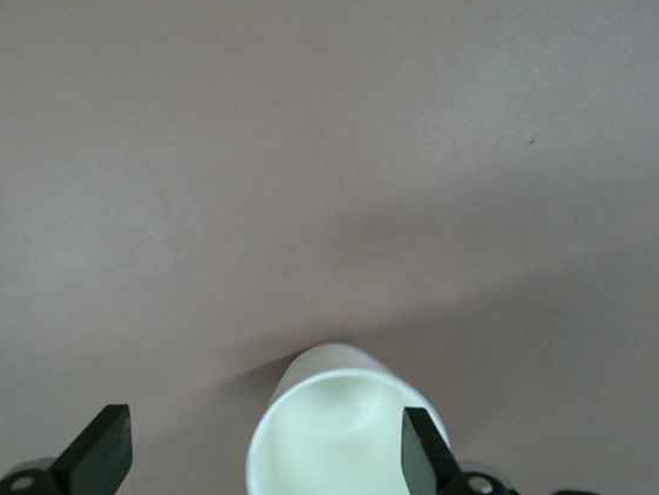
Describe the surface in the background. A plain, smooth greyish-beige surface
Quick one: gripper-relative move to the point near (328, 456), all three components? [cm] 2.8 cm to the right, 4.7 cm down, 7.1 cm forward.
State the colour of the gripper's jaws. The gripper's jaws are black.
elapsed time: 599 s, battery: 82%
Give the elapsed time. 599 s
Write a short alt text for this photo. A pale, empty cup sits on a plain surface near the two dark jaws of a gripper.
